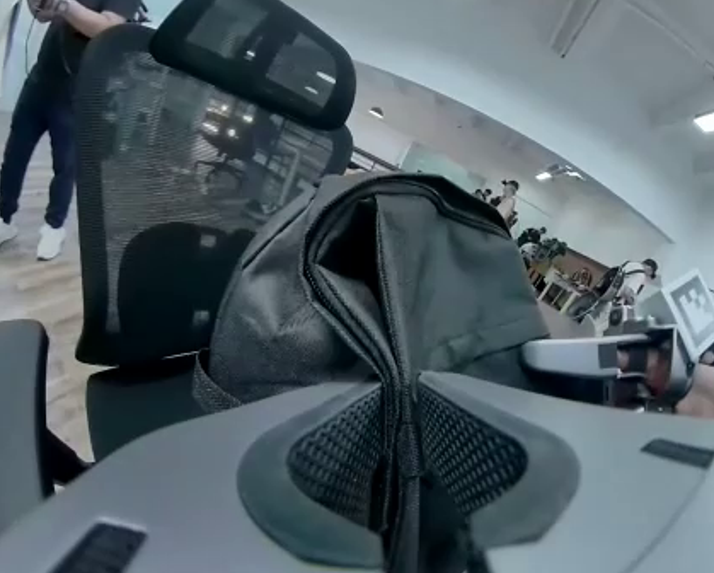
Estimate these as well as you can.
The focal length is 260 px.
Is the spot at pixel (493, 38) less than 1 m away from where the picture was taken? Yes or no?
No
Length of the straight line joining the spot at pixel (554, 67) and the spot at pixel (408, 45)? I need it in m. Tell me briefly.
It comes to 1.94 m.
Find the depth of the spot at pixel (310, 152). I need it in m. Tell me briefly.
0.50 m or so.
